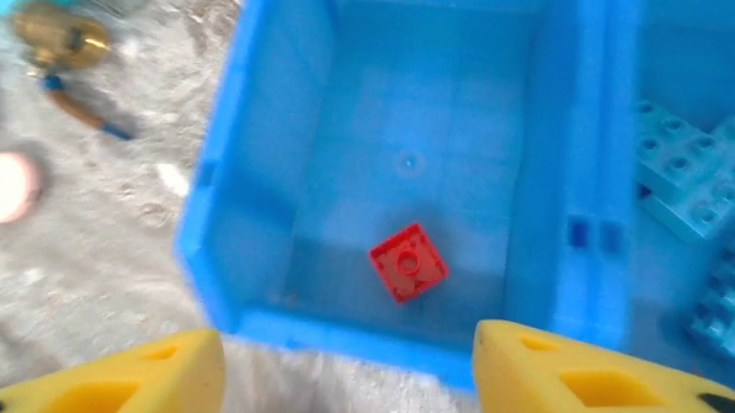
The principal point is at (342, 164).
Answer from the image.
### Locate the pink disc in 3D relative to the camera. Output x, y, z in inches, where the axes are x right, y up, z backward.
(-9.0, -0.5, -12.6)

